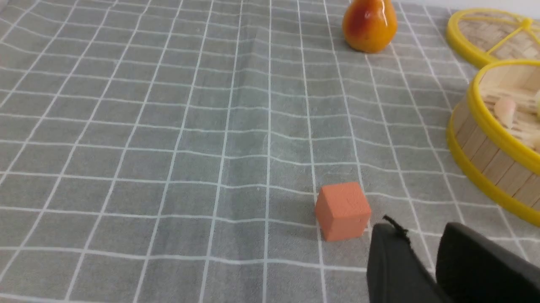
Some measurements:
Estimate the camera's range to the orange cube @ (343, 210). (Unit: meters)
About 0.321m from the camera.
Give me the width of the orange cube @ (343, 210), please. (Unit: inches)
2.0in or so.
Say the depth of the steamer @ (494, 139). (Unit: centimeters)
The camera is 37.8cm from the steamer @ (494, 139).
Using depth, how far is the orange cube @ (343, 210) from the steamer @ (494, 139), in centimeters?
Looks like 18.0cm.
